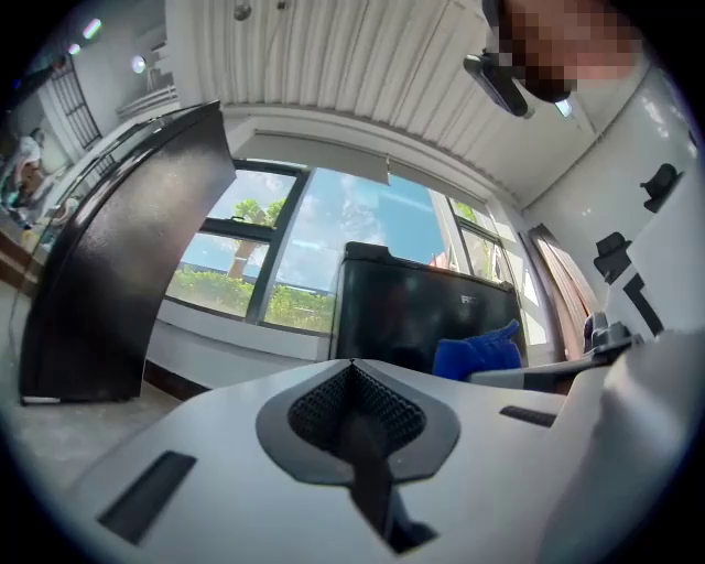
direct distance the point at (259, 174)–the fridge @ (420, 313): 190.2 centimeters
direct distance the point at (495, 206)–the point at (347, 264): 306.3 centimeters
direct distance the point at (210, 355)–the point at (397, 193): 212.9 centimeters
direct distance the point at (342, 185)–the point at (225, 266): 131.6 centimeters
